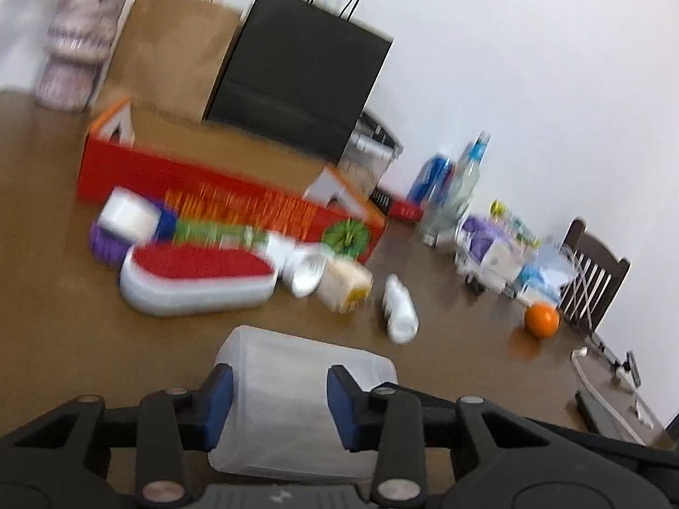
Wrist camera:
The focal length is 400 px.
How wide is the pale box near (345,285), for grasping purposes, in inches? 2.0 in
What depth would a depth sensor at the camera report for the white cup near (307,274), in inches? 15.3 in
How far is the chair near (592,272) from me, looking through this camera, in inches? 40.9 in
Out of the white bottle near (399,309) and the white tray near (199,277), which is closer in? The white tray
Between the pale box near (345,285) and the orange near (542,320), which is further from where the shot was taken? The orange
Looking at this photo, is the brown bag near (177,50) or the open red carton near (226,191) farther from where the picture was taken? The brown bag
